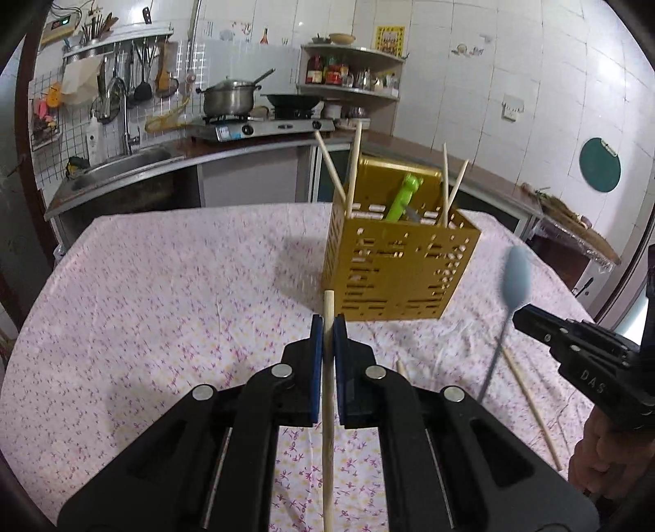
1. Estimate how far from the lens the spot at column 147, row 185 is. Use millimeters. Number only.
729
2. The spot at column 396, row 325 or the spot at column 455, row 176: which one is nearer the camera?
spot at column 396, row 325
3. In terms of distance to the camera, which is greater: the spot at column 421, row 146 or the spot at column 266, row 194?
spot at column 421, row 146
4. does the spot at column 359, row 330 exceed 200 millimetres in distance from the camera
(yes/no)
yes
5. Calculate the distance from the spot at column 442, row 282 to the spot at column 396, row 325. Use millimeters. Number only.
73
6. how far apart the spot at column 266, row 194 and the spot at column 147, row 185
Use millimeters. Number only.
579
